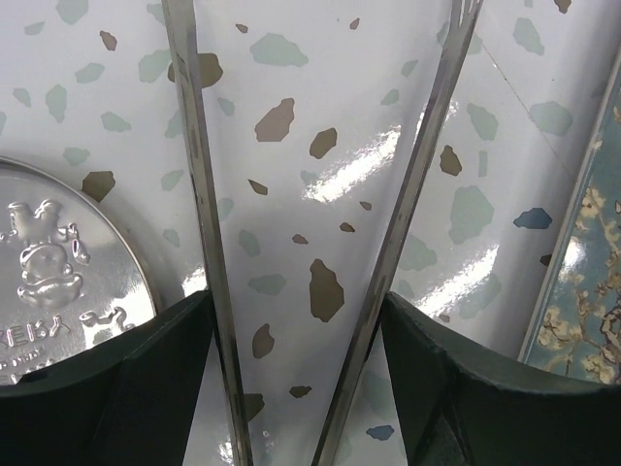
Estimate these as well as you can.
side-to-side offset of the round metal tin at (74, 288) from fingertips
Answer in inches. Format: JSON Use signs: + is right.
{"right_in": -3.5}

